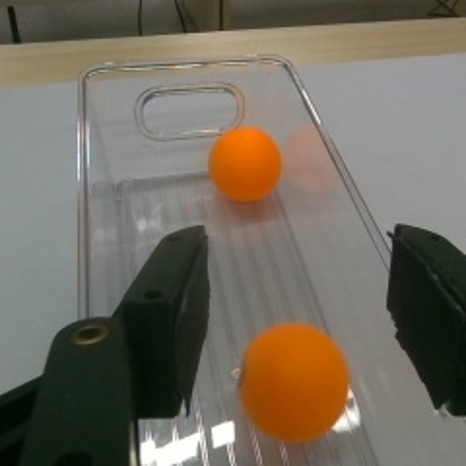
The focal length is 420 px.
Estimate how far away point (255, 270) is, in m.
0.218
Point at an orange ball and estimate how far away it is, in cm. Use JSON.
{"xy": [294, 383], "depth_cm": 14.7}
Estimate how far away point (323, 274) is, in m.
0.221
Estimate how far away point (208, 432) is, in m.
0.173
